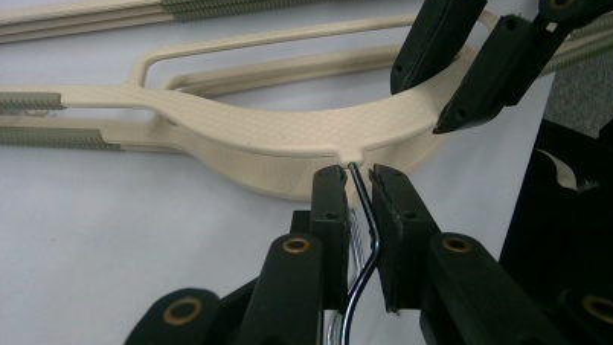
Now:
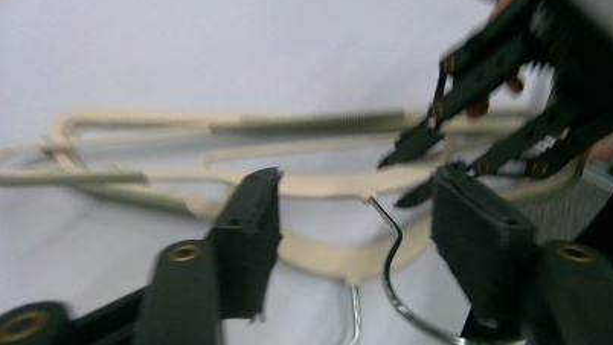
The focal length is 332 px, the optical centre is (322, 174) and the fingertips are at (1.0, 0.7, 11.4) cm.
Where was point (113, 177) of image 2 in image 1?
[20, 103]
